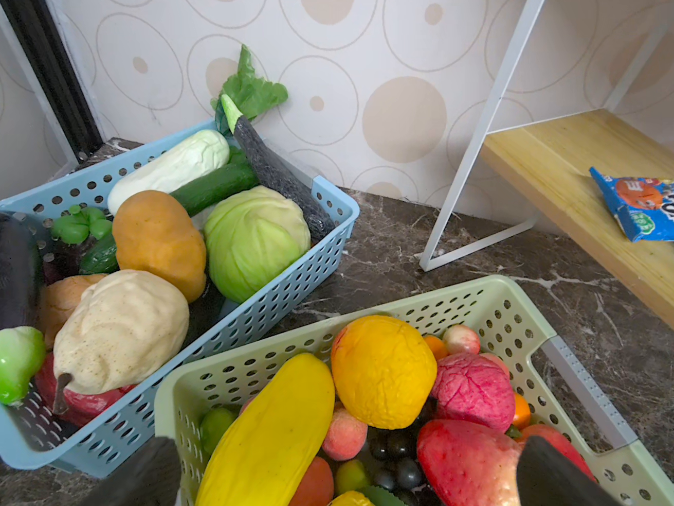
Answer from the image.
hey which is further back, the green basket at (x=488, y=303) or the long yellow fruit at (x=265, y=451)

the green basket

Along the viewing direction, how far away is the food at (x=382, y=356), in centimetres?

22.0 cm

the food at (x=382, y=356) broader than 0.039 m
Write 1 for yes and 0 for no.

1

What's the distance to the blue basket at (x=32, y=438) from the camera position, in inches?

7.7 in

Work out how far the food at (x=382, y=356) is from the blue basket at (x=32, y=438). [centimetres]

20.6 cm

